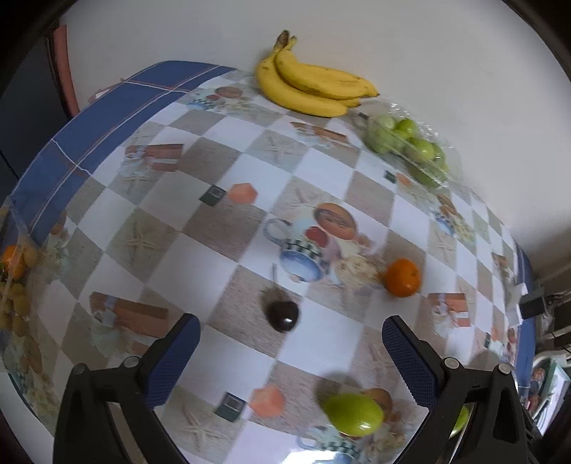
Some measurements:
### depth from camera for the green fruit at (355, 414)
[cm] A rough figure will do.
Depth: 13 centimeters.

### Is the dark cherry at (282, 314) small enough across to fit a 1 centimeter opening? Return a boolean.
False

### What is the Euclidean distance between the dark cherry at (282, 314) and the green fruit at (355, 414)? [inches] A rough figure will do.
I get 4 inches.

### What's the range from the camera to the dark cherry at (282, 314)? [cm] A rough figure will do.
Estimated at 17 centimeters.

